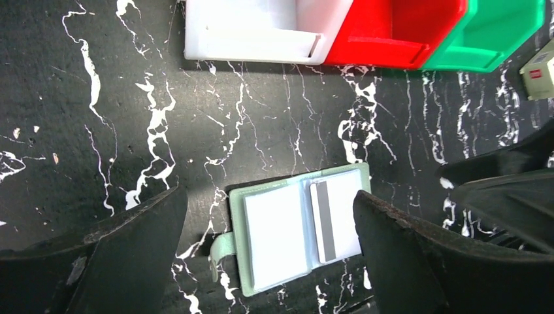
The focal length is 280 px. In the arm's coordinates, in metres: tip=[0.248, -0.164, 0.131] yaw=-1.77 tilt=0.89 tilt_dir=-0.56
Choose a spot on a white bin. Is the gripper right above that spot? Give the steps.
White bin: pixel (264, 31)
Where the gripper would land: (217, 171)
Gap right in the image ≈ 0.026 m
Gap up in the image ≈ 0.111 m
Image right, in the arm's axes = (cos(yaw), sin(yaw)) = (cos(-1.77), sin(-1.77)) = (-0.198, -0.980)
Image up, in the arm's axes = (-sin(yaw), cos(yaw)) = (0.980, -0.198)
Move = gap right * image right + gap up * image up = 0.026 * (-0.198, -0.980) + 0.111 * (0.980, -0.198) = (0.104, -0.047) m
New position = tip + move = (0.248, -0.164) + (0.104, -0.047) = (0.352, -0.211) m
Distance to move = sqrt(0.104^2 + (-0.047)^2) = 0.114 m
Lined up (within 0.02 m)? 0.114 >= 0.02, so no
